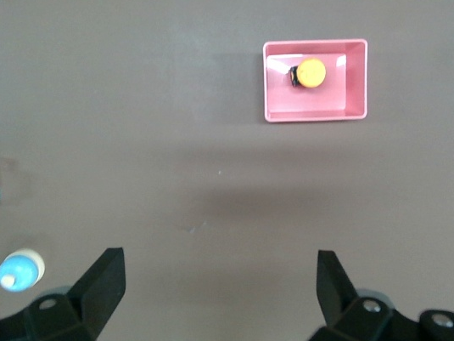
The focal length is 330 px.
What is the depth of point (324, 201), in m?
0.545
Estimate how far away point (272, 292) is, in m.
0.564
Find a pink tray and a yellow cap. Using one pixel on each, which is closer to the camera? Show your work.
Pink tray: at (339, 99), depth ≈ 52.4 cm
Yellow cap: at (310, 71), depth ≈ 43.9 cm
Compare the depths: 43.9 < 52.4
Closer to the camera: yellow cap
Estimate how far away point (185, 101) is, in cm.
52.3
